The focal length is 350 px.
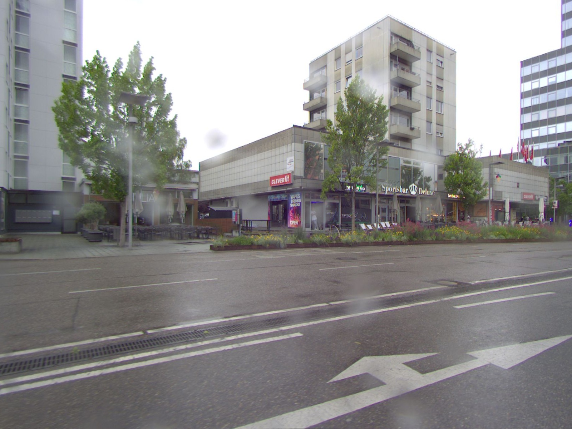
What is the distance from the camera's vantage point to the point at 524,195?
4170 cm

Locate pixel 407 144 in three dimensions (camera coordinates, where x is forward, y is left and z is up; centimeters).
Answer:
(4192, -1465, 815)

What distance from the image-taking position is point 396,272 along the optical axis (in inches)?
347

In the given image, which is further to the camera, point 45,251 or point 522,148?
point 522,148

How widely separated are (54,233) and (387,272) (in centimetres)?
2764

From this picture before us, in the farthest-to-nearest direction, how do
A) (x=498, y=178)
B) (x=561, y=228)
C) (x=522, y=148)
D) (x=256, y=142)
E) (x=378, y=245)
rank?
(x=522, y=148), (x=498, y=178), (x=256, y=142), (x=561, y=228), (x=378, y=245)

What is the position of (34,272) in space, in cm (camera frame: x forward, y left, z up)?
(866, 597, -133)

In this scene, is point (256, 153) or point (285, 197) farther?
point (256, 153)

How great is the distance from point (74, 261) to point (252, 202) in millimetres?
23837

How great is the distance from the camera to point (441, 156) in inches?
1487

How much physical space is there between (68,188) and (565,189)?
78.2m

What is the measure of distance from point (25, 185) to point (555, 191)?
8002cm

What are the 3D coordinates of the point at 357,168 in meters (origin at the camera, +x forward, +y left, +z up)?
(25.53, -5.24, 3.20)

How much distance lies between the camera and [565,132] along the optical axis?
72.4 m

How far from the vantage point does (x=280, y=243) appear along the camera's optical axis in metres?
15.9

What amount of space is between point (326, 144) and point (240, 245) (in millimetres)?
12492

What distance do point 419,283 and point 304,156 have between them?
24524 millimetres

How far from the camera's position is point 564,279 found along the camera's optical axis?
26.5 feet

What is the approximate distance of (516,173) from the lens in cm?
4071

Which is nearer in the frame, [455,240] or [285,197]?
[455,240]

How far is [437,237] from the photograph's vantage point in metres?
19.6

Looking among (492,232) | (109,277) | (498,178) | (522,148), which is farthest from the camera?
(522,148)

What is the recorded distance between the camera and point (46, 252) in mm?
12479
